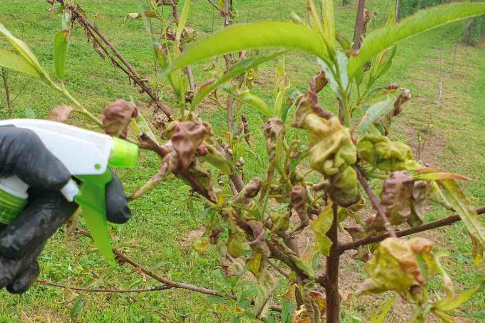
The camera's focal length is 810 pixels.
I'm curious how wide the spray bottle trigger is. Measure in centimetres. 1.5 centimeters
In this picture, how far from the camera is the spray bottle trigger? Measure in centimetres. 53.5 centimeters
Find the distance between the white spray nozzle and the camera. Measure in centimetres. 51.1 centimeters
Measure how far the white spray nozzle at [61, 146] and the spray bottle trigger at [96, 211] are from each other. Measure in centimetres. 5.3 centimeters
Actual length of the spray bottle trigger, please. Measure in centimetres. 6.0 centimeters
